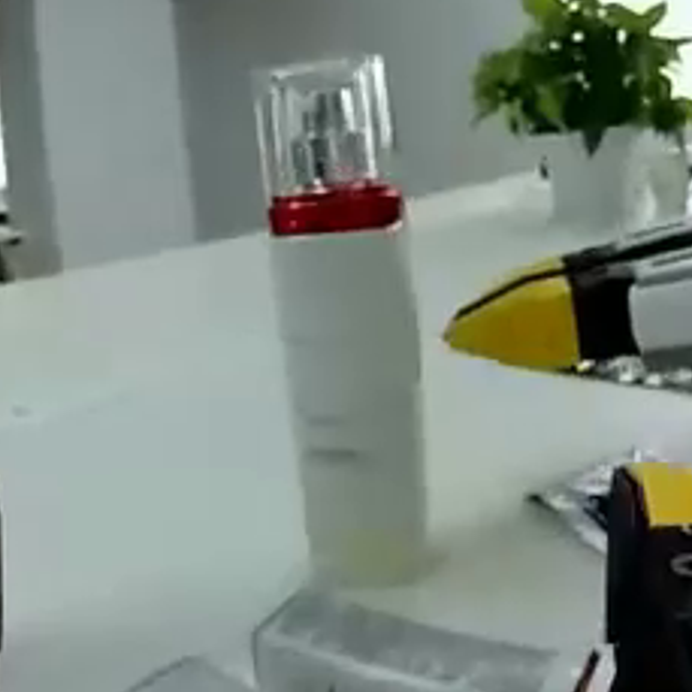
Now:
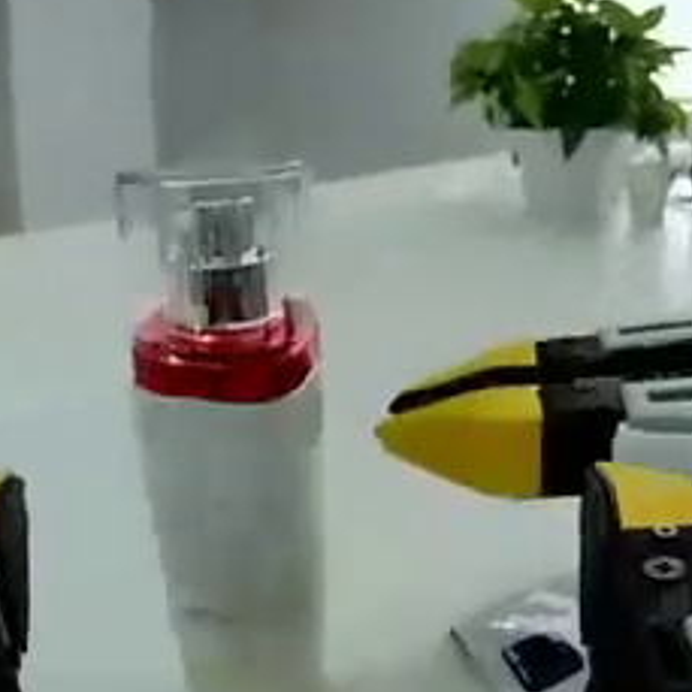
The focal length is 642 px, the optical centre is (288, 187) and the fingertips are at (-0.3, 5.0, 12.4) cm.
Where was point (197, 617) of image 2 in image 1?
[323, 457]
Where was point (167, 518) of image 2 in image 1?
[296, 357]
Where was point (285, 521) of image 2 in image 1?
[394, 346]
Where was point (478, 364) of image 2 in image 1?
[518, 275]
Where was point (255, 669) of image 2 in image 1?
[372, 509]
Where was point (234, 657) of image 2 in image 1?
[354, 490]
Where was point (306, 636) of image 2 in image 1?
[414, 486]
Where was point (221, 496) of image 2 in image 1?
[342, 326]
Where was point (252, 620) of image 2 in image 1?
[371, 455]
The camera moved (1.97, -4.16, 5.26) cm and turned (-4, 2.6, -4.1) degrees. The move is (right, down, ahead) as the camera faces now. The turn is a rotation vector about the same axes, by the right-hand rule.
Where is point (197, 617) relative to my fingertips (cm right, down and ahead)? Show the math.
Same point in image 1: (323, 457)
Lens distortion: too large to triangulate
Estimated depth ~ 13.5 cm
Right of the camera ~ -2.3 cm
Down from the camera ~ 10.9 cm
Offset = (right, down, depth) - fingertips = (-2.3, 10.9, 13.5) - (-0.3, 5.0, 12.4) = (-2.0, 5.9, 1.1) cm
Between the fingers? no
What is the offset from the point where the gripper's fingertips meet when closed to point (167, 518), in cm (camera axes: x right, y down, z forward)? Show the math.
Same point in image 1: (296, 357)
Lens distortion: too large to triangulate
Estimated depth ~ 13.2 cm
Right of the camera ~ -2.8 cm
Down from the camera ~ 7.6 cm
Offset = (right, down, depth) - fingertips = (-2.8, 7.6, 13.2) - (-0.3, 5.0, 12.4) = (-2.5, 2.6, 0.8) cm
Between the fingers? no
